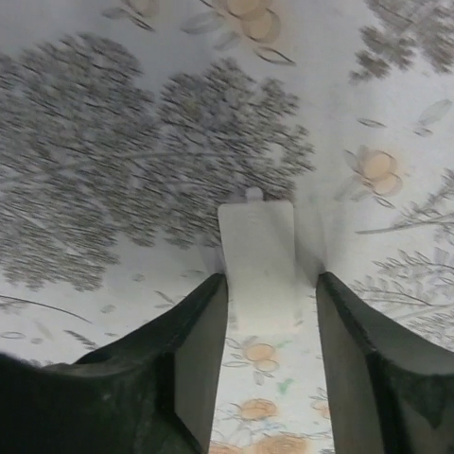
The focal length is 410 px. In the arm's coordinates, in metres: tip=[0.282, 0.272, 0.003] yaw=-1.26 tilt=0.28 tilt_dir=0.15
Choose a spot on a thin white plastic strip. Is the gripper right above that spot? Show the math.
Thin white plastic strip: pixel (257, 231)
Where the gripper would land: (272, 279)
Error right in the image ~ -0.004 m
Error up in the image ~ 0.022 m
Image right, in the arm's axes = (cos(yaw), sin(yaw)) = (cos(-1.26), sin(-1.26)) = (0.306, -0.952)
Image up, in the arm's axes = (-sin(yaw), cos(yaw)) = (0.952, 0.306)
Move = error right * image right + error up * image up = -0.004 * (0.306, -0.952) + 0.022 * (0.952, 0.306) = (0.020, 0.011) m
Target = tip + move = (0.282, 0.272) + (0.020, 0.011) = (0.302, 0.283) m
Distance to move = sqrt(0.020**2 + 0.011**2) = 0.023 m
Lined up (within 0.02 m)? 0.023 >= 0.02, so no
